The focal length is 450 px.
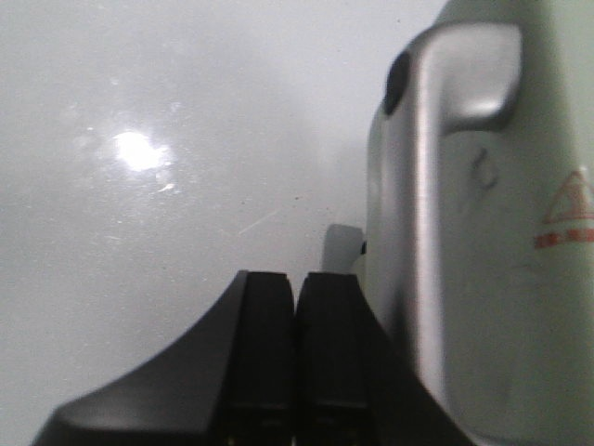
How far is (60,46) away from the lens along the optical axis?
343 mm

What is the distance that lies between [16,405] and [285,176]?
0.23 metres

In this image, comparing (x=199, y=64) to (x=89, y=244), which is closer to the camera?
(x=89, y=244)

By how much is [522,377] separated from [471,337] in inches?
0.99

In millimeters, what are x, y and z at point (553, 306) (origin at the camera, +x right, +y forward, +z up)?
(70, 126, -28)

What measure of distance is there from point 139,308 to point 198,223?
0.07 metres

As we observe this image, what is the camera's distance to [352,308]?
0.10 metres

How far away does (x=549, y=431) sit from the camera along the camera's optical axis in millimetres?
121

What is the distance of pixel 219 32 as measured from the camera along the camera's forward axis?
39.8 cm

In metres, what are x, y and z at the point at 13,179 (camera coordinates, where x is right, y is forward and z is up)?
(-0.185, 0.298, 0.015)

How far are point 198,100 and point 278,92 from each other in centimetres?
7.2

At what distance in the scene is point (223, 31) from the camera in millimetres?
401

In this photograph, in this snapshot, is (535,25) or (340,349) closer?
(340,349)

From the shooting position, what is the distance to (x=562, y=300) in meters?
0.12

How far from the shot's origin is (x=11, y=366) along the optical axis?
26.2 cm

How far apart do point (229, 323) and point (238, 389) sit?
0.054 ft

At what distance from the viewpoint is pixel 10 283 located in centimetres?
27.7

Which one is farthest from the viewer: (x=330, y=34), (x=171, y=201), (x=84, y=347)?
(x=330, y=34)

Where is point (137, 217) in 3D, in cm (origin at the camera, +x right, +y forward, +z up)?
(-11.1, 31.8, -1.1)

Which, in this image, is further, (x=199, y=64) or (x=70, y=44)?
(x=199, y=64)

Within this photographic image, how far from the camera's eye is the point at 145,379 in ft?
0.23

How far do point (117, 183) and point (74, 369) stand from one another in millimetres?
122

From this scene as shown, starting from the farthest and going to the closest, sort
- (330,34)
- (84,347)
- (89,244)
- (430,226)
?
(330,34) → (89,244) → (84,347) → (430,226)
